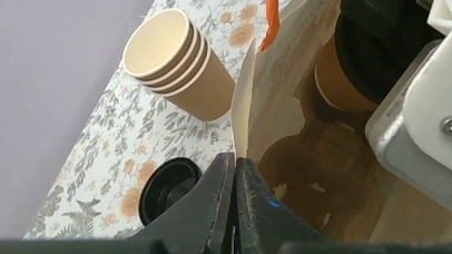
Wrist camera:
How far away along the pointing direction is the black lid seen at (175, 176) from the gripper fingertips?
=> 0.192 m
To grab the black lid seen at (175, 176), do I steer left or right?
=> Left
